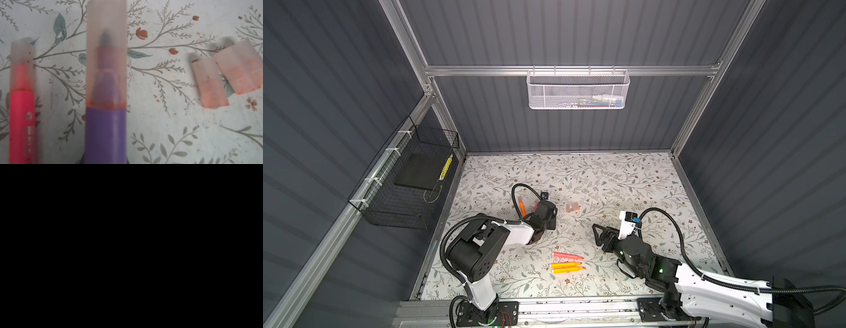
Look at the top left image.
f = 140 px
**Estimate how far the capped pink pen @ (22, 131) lies from the point at (59, 34) in the physical scene.
a. 2.0 centimetres b. 3.1 centimetres c. 4.8 centimetres d. 7.5 centimetres**
d. 7.5 centimetres

**Between the point at (161, 6) and the point at (22, 71), how far is it?
a. 7.3 centimetres b. 13.5 centimetres**
b. 13.5 centimetres

**Let me know whether the point at (224, 71) is farther from the camera than 20 centimetres.
a. No b. Yes**
a. No

